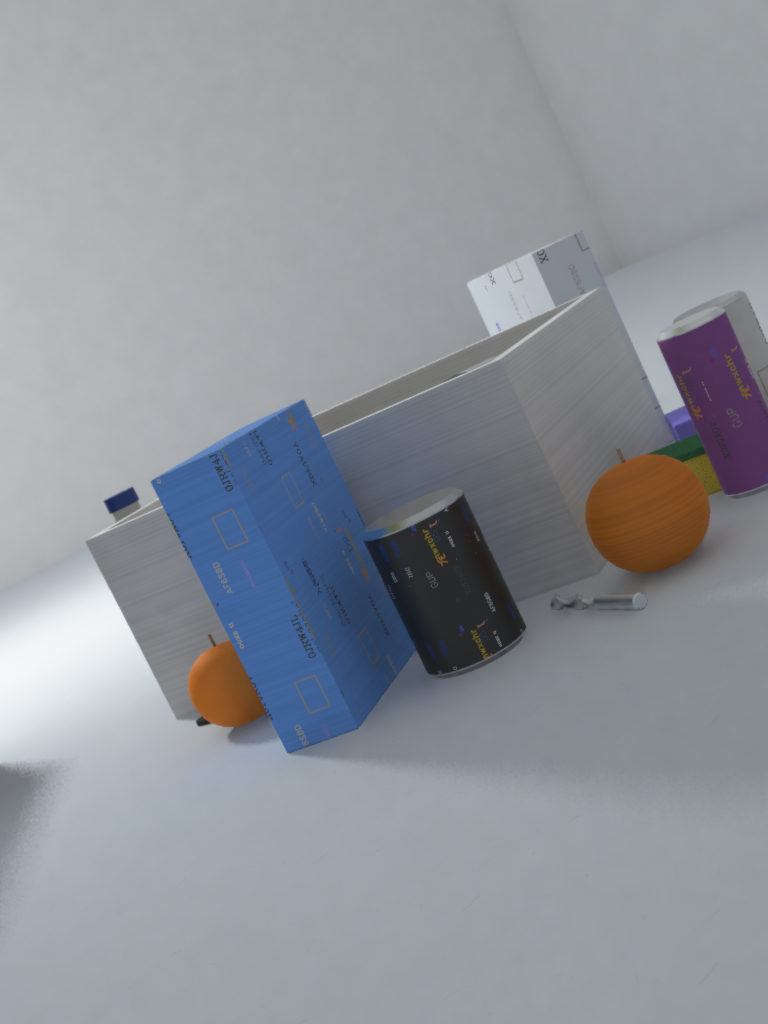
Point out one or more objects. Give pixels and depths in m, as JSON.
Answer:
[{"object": "can", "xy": [720, 398], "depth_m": 1.022}]

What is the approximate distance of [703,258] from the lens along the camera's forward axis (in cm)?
344.3

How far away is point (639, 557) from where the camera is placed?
0.931 metres

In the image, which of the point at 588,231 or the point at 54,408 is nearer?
the point at 54,408

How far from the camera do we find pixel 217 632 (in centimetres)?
116.5

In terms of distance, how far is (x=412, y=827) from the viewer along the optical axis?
2.347 ft

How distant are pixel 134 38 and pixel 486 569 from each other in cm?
338.0

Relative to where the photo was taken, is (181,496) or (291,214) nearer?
(181,496)

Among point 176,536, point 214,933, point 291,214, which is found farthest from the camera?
point 291,214

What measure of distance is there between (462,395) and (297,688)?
245 millimetres

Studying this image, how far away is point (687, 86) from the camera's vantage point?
408.6cm

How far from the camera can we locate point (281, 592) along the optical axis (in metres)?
0.917

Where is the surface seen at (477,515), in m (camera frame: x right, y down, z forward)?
(0.069, 0.003, 1.046)

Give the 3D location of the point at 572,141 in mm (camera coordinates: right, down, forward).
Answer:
(604, -1187, 4574)

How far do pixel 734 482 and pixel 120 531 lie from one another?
49.0 cm

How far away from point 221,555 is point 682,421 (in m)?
0.528

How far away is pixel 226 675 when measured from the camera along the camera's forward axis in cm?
105.1

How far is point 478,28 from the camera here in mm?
4477
